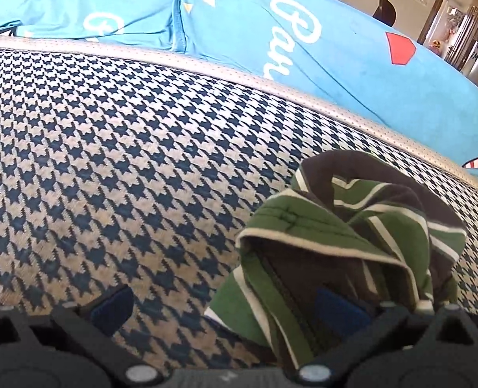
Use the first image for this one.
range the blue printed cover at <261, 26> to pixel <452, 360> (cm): 43.3
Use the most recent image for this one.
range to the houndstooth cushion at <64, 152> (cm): 22.9
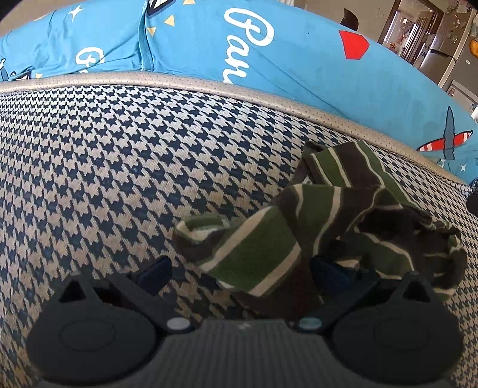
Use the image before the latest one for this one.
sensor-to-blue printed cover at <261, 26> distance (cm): 37.6
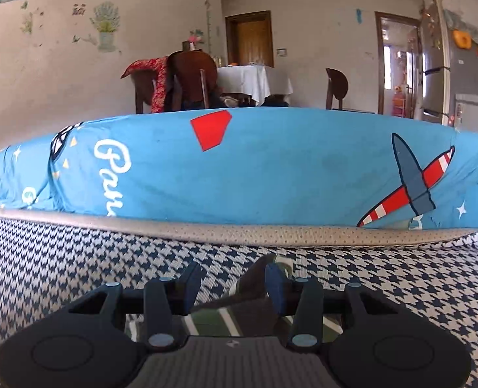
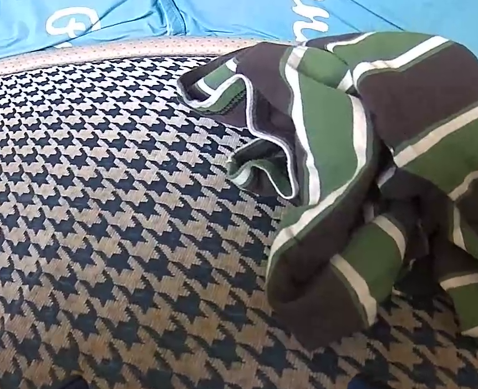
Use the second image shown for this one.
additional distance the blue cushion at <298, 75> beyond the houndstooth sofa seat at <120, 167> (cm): 10.2
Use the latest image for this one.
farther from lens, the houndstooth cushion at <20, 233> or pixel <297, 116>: houndstooth cushion at <20, 233>
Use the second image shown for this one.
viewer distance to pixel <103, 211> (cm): 17.1
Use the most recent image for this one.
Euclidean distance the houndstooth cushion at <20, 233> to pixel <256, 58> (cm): 18.5
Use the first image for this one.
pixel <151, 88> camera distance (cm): 32.5
